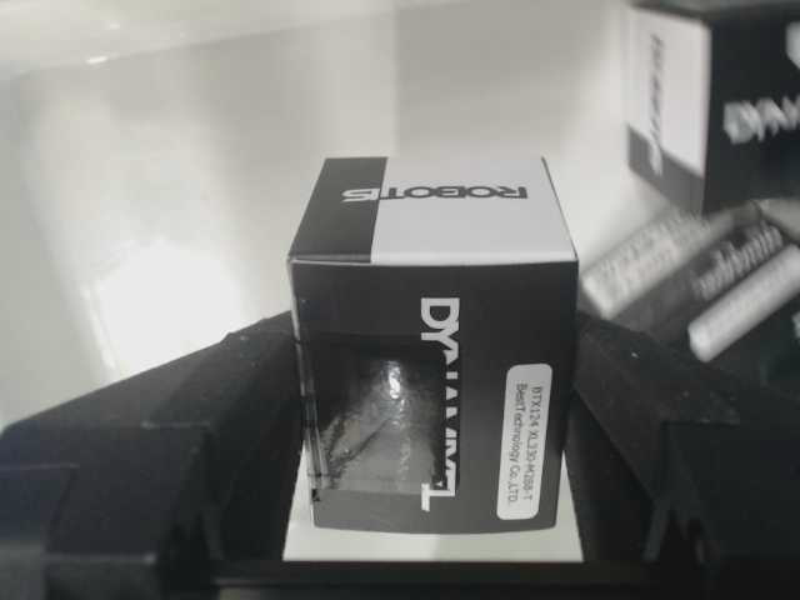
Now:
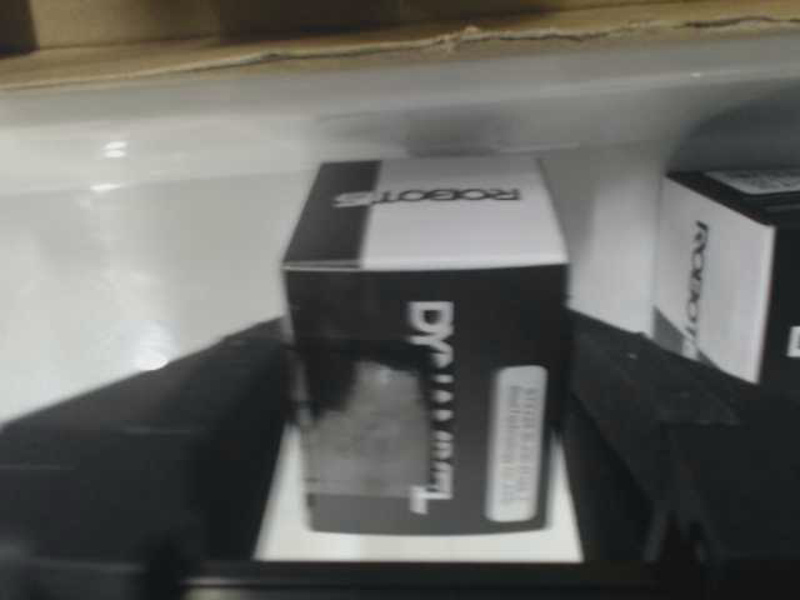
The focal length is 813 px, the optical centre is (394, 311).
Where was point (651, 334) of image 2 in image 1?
[627, 150]
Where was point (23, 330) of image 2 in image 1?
[102, 184]
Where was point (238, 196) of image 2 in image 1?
[271, 54]
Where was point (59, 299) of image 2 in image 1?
[130, 154]
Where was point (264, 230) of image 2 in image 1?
[295, 82]
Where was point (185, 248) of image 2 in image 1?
[231, 102]
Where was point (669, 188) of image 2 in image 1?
[632, 18]
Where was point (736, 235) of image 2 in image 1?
[683, 43]
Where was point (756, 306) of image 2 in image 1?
[701, 99]
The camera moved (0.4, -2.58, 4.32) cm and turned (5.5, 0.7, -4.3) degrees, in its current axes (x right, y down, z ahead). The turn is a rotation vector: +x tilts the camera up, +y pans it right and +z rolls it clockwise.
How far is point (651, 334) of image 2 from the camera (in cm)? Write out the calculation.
In image 1: (627, 150)
Lens distortion: small
With the camera's turn undone = (627, 150) rotated by (-5.5, -0.7, 4.3) degrees = (622, 247)
Shift in y = 247 - 334 = -87 px
Pixels from centre = 247 - 311 = -64 px
Depth = (focal length * move down - pixels from centre * move ahead) / shift = (813 * (-2.58) - (-64) * 4.32) / (-87) = (-2097.54 - (-276.48)) / (-87) = -1821.06 / (-87) = 20.9 cm
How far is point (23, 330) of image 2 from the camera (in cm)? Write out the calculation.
In image 1: (102, 184)
Lens distortion: small
With the camera's turn undone = (102, 184) rotated by (-5.5, -0.7, 4.3) degrees = (102, 241)
Shift in y = 241 - 330 = -89 px
Pixels from centre = 241 - 311 = -70 px
Depth = (focal length * move down - pixels from centre * move ahead) / shift = (813 * (-2.58) - (-70) * 4.32) / (-89) = (-2097.54 - (-302.4)) / (-89) = -1795.14 / (-89) = 20.2 cm
